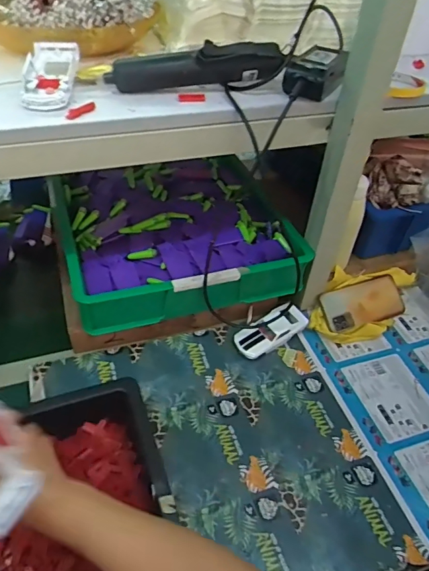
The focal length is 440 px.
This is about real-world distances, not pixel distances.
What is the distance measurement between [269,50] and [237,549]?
58.9cm

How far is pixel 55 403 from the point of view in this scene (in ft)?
1.785

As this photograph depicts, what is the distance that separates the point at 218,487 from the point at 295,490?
9.8cm

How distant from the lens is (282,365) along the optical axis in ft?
2.348

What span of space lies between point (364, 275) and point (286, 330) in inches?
7.14

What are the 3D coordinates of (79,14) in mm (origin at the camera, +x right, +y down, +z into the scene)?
(-181, -363, 594)

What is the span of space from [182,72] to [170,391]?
43.4 centimetres

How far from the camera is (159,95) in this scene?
542mm

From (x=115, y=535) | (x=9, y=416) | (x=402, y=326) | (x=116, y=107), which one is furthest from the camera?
(x=402, y=326)

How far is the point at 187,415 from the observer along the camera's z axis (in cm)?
63.6

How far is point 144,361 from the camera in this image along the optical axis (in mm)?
688

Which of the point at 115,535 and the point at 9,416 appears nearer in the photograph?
the point at 9,416

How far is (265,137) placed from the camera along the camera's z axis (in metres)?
0.533

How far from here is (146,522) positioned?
391 mm

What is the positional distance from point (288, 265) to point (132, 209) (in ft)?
0.952

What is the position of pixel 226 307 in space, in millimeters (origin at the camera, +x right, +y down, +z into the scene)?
(21, 37, 742)

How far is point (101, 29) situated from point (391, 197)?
505 mm

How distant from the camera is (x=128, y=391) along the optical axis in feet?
1.820

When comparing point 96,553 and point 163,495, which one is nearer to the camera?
point 96,553

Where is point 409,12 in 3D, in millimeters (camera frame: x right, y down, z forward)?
(206, -290, 470)

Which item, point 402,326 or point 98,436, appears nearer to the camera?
point 98,436

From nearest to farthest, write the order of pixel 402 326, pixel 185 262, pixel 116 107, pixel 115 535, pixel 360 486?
pixel 115 535, pixel 116 107, pixel 360 486, pixel 185 262, pixel 402 326

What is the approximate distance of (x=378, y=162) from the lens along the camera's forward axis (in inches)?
29.53
